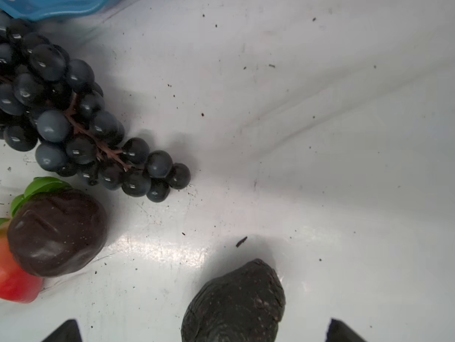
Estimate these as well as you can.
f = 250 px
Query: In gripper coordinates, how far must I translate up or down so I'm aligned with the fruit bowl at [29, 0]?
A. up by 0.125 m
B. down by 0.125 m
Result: A
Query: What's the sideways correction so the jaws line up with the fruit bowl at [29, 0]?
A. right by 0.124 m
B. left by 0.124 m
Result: B
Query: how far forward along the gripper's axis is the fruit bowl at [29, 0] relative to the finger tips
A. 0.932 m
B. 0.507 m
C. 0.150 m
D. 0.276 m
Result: C
